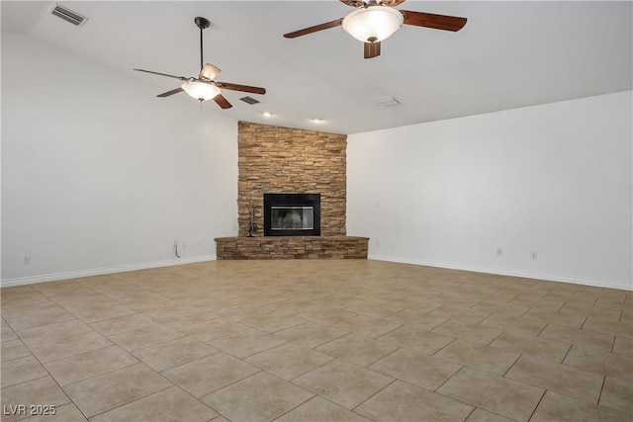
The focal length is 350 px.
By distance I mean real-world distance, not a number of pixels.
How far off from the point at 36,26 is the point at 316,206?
17.5 ft

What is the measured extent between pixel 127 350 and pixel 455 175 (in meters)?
5.56

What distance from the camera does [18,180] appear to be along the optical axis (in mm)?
4758

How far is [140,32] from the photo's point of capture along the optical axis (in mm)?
4258

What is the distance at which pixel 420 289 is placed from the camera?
4.76m

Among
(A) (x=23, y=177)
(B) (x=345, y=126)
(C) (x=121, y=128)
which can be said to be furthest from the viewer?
(B) (x=345, y=126)

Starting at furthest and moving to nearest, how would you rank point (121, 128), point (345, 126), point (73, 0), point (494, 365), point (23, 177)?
point (345, 126), point (121, 128), point (23, 177), point (73, 0), point (494, 365)

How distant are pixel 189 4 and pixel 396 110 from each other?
3.57 metres

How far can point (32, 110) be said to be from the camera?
4863mm

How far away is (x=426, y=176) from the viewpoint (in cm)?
665

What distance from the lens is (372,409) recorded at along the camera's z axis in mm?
1949

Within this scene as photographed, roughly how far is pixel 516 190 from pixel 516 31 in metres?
2.98

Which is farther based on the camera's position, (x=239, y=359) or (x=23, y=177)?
(x=23, y=177)

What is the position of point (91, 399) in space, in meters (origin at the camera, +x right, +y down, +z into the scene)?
(-1.29, 1.08, 2.03)

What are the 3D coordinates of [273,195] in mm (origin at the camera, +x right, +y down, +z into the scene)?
(-924, -340, 7613)

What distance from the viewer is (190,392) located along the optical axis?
83.1 inches

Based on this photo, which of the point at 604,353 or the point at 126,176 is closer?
the point at 604,353

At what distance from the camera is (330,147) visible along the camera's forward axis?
777cm

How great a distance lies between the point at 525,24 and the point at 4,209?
6.38 m

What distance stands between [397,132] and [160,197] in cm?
461

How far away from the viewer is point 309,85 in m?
5.09

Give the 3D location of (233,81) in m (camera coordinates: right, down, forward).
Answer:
(-1.21, -1.89, 5.18)

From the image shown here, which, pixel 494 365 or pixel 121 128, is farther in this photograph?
pixel 121 128
